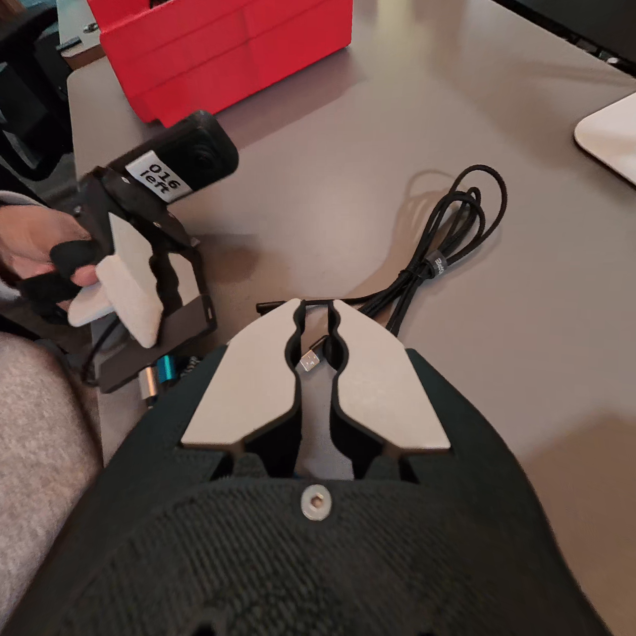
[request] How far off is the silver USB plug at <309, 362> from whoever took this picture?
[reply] 8.1 inches
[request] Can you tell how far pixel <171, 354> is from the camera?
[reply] 6.1 inches
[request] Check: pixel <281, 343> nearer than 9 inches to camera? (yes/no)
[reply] Yes
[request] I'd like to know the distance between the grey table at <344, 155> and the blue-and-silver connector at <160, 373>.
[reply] 10.8 inches
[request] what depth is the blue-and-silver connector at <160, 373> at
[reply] 5.9 inches
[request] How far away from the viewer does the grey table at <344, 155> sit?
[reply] 11.3 inches
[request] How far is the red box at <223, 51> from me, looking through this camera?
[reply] 11.5 inches
